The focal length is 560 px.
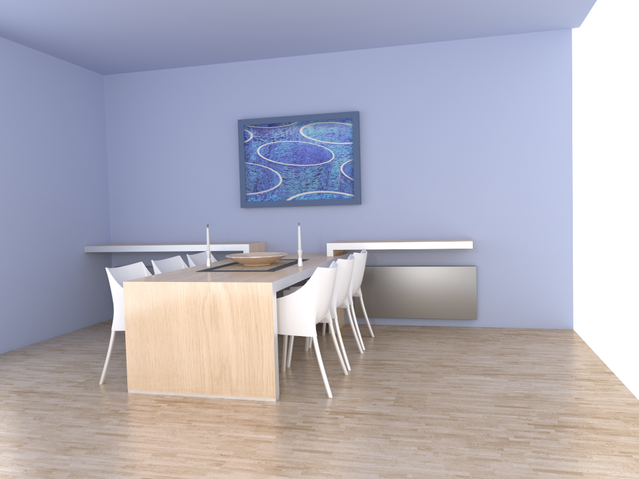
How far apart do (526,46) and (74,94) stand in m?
4.42

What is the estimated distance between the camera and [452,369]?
12.8 feet

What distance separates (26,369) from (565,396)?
377cm

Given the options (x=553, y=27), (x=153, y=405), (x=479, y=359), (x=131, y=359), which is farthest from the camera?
(x=553, y=27)

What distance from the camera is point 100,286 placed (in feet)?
19.8

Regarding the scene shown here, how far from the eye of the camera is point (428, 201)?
535 centimetres

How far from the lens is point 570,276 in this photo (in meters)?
5.07

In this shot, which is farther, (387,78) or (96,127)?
(96,127)

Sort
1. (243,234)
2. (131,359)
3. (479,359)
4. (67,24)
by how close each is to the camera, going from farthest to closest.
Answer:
(243,234) > (67,24) > (479,359) > (131,359)

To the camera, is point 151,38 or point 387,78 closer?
point 151,38

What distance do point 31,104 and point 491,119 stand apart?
4.23m

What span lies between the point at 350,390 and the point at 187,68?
13.0 ft

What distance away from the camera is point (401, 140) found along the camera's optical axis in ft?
17.7

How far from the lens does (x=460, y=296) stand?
206 inches

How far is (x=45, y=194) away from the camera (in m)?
5.26

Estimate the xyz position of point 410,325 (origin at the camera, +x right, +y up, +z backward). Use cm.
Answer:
(88, -84, -544)

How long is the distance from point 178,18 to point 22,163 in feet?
6.41

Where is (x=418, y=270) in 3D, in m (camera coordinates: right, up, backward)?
(0.94, -0.30, -5.33)

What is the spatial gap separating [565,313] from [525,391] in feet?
6.50

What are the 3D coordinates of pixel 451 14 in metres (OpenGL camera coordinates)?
(1.07, 1.82, -4.53)

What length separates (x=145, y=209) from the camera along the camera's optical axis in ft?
20.0

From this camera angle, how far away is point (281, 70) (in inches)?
222

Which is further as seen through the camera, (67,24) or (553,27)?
(553,27)
